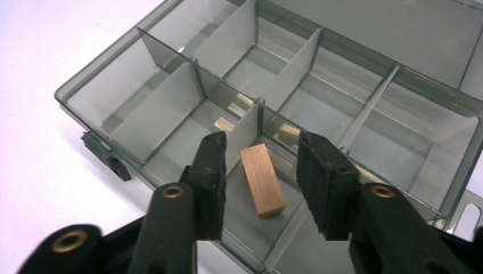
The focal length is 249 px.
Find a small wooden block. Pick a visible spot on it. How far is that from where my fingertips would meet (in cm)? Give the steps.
Where the fingertips would meet: pixel (260, 151), depth ≈ 11.2 cm
Small wooden block: pixel (262, 178), depth ≈ 12.8 cm
Forward = object depth − fingertip depth = 12.8 − 11.2 = 1.6 cm
Right of the fingertips ≈ 0.2 cm
Down from the fingertips ≈ 1.5 cm
Distance = √(forward² + right² + down²) = √(1.6² + 0.2² + 1.5²) = 2.2 cm
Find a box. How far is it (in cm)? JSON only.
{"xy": [171, 107], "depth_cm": 15.1}
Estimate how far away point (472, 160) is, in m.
0.112
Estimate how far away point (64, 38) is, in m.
0.213
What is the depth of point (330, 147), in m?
0.080
